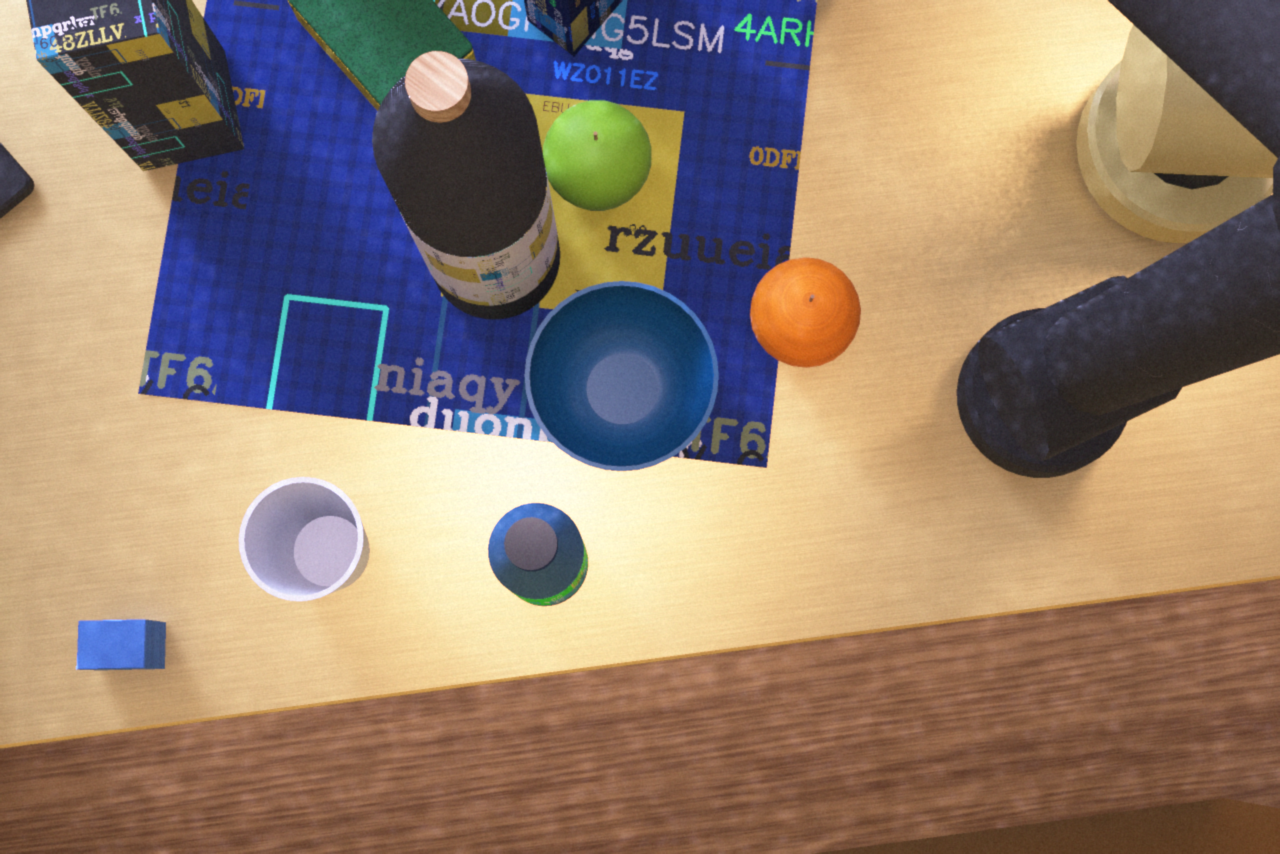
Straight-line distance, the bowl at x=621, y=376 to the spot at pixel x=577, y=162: 14.3 centimetres.
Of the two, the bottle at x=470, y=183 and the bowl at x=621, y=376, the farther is the bowl.
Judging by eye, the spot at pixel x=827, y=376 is 105.2 centimetres from the camera.
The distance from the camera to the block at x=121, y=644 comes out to 98.1 centimetres.
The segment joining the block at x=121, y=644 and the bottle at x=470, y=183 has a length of 38.9 centimetres.
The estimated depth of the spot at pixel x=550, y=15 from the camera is 104.6 centimetres.
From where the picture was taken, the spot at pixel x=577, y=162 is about 101.0 centimetres away.
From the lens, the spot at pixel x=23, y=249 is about 106.7 centimetres away.
